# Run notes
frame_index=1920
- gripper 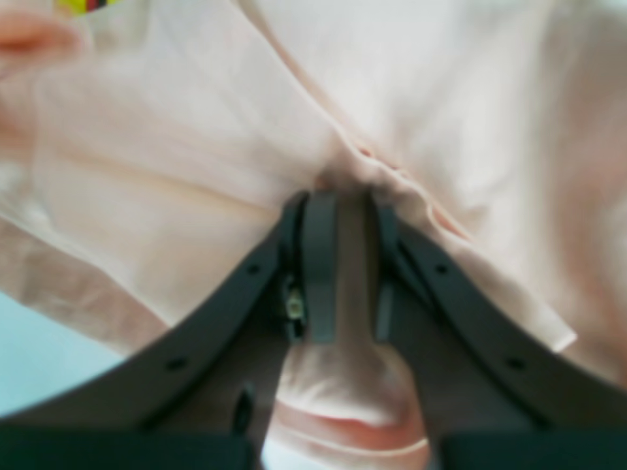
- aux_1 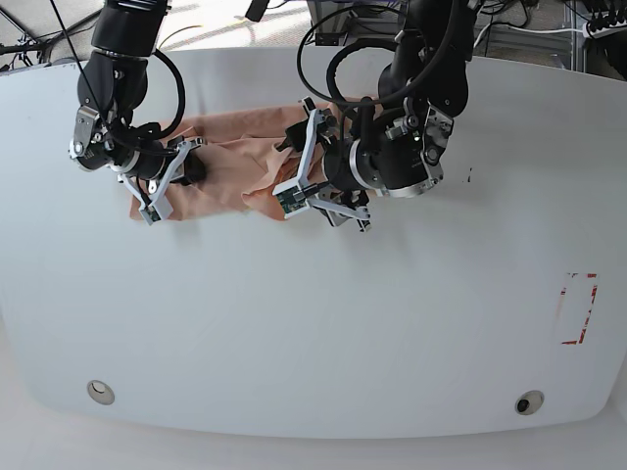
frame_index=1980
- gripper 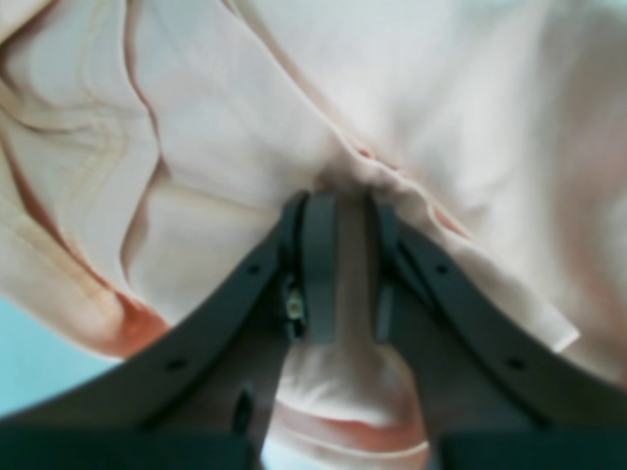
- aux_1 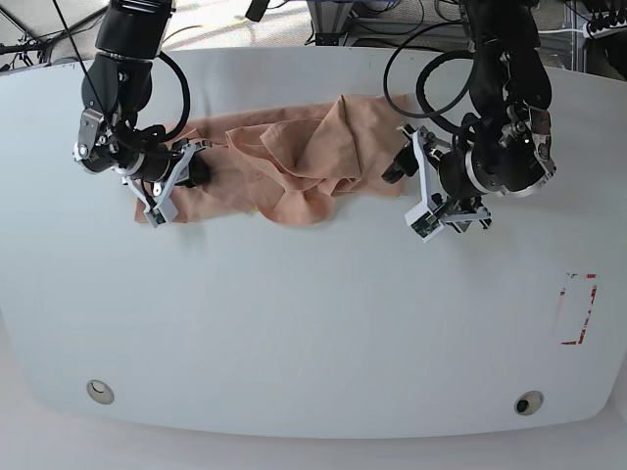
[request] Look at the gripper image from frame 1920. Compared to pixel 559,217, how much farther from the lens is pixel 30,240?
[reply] 6.3 cm
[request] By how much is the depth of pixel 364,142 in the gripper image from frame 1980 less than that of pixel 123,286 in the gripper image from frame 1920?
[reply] 3.5 cm
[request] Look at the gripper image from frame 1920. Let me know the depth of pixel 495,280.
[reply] 10.9 cm
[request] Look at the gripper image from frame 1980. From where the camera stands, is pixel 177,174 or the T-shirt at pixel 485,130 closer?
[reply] The T-shirt at pixel 485,130
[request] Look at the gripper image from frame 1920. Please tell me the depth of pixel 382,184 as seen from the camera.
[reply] 11.6 cm
